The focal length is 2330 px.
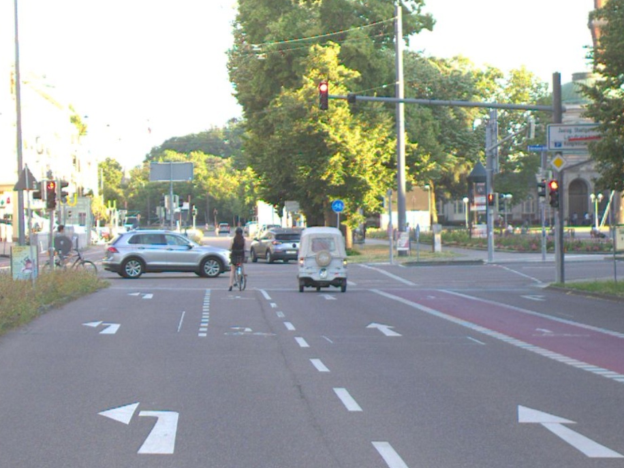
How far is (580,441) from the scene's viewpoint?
17118mm

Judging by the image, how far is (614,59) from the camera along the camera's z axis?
56.8 metres

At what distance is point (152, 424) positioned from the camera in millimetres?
18015

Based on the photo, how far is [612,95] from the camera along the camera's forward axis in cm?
5702

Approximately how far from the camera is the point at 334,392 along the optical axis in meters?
21.5

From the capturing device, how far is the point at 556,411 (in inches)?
782

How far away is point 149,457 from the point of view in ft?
50.6
